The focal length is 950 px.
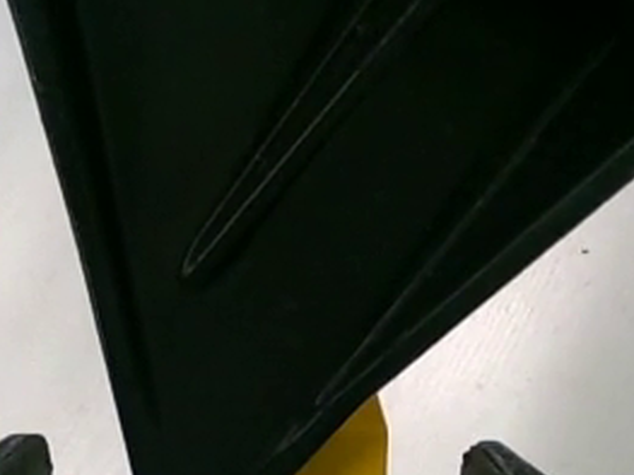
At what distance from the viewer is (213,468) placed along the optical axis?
0.106 metres

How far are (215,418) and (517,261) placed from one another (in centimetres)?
3.7

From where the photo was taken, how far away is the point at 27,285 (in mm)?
380

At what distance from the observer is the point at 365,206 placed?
0.095 m

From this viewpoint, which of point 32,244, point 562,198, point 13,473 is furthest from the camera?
point 32,244

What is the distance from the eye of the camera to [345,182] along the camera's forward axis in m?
0.094

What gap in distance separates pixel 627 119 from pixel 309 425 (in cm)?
4.6

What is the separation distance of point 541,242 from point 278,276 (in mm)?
26

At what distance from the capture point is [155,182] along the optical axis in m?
0.094

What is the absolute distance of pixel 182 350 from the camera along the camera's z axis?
10.0cm

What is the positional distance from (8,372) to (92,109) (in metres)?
0.300

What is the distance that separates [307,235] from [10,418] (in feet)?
0.970

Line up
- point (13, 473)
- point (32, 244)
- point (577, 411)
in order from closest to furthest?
point (13, 473), point (577, 411), point (32, 244)

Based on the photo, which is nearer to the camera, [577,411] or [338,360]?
[338,360]

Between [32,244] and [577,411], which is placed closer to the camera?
[577,411]

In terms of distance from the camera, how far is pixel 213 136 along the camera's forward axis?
93 millimetres

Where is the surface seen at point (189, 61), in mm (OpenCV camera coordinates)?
(-12, -16, 90)

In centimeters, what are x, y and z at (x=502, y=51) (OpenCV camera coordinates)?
(1.7, -1.7, 9.0)

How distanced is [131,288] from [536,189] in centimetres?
4.2

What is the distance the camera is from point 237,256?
9.6 centimetres

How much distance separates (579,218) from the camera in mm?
88

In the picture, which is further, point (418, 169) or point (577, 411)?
point (577, 411)

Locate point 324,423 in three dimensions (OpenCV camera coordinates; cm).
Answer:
(0.1, 2.1, 10.3)
